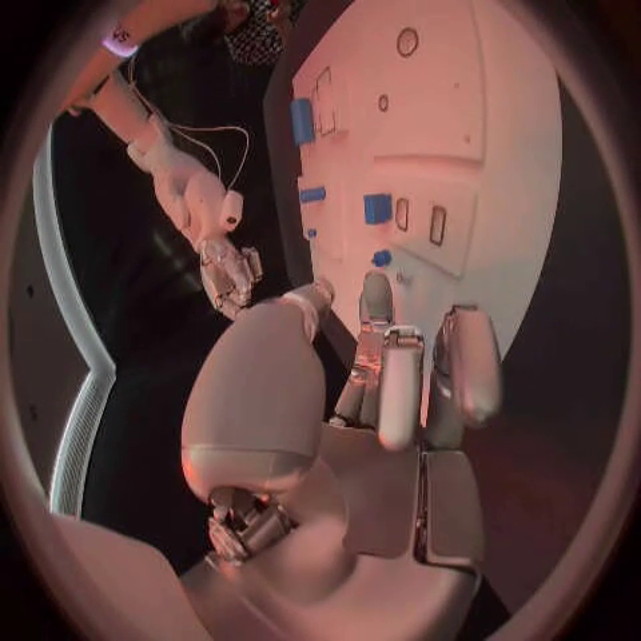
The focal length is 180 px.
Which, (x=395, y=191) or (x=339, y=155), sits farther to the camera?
(x=339, y=155)

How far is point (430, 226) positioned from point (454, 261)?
2.9cm

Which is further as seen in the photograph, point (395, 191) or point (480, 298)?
point (395, 191)

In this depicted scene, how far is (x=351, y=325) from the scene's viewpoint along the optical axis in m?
0.33

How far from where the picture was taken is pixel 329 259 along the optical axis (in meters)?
0.33

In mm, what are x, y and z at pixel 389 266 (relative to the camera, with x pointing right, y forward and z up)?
(75, 191, 49)

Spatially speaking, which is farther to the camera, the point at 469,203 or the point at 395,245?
the point at 395,245

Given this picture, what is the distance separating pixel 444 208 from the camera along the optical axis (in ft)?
0.34

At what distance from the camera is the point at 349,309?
1.037ft

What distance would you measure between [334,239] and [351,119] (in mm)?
152

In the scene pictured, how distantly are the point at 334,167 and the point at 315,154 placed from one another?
2.67 inches

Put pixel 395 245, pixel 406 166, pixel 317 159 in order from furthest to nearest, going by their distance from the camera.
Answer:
1. pixel 317 159
2. pixel 395 245
3. pixel 406 166

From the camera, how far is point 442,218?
108 millimetres

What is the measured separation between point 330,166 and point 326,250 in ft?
0.42

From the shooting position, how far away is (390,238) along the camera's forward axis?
16.7 cm

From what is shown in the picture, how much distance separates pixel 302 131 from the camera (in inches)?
8.76

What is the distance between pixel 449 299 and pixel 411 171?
9.1 centimetres

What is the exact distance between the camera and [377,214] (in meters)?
0.15

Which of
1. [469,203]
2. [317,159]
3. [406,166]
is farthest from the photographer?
[317,159]

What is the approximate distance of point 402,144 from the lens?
0.369 feet

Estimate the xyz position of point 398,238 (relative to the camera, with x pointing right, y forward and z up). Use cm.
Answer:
(7.3, 15.7, 6.3)

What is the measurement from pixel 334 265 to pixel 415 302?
17.8cm

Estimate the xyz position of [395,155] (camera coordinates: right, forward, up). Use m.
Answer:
(0.063, 0.123, 0.114)
